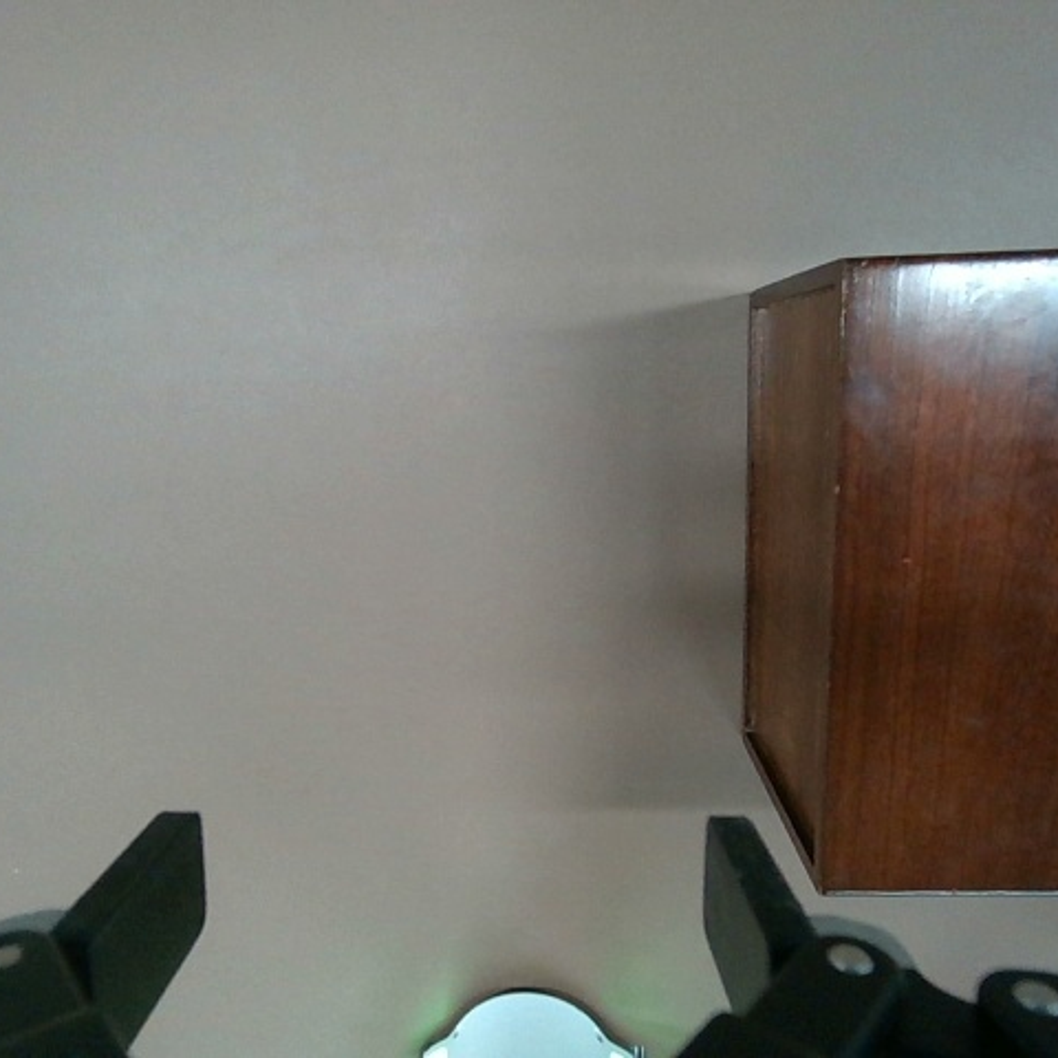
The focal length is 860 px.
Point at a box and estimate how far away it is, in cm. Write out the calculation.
Location: (995, 574)
Endpoints: (974, 256), (974, 889)
Size in pixels = 889 − 256 = 633 px
True size ≈ 33.9 cm
Distance from the camera = focal length × true size / size in pixels = 860 × 33.9 / 633 = 46.1 cm
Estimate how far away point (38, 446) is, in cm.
67.4
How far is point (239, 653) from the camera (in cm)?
69.9
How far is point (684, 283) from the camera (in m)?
0.62
